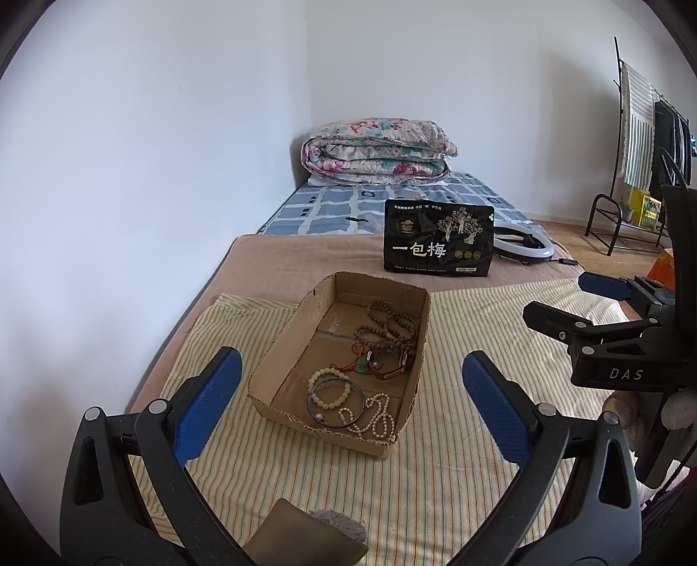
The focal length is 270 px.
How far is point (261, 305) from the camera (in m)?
0.470
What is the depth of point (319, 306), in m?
0.425
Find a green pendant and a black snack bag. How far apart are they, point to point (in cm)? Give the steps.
Green pendant: pixel (362, 366), depth ≈ 35.3 cm
Black snack bag: pixel (438, 240), depth ≈ 53.1 cm
Offset across the image ≈ 25.8 cm
Depth offset = 53.1 - 35.3 = 17.8 cm
Total distance = sqrt(offset across the image^2 + depth offset^2) = sqrt(25.8^2 + 17.8^2) = 31.3 cm
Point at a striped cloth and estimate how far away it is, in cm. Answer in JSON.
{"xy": [458, 436], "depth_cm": 25.8}
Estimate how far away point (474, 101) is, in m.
1.332
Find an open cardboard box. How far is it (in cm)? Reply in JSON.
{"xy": [279, 348], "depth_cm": 32.6}
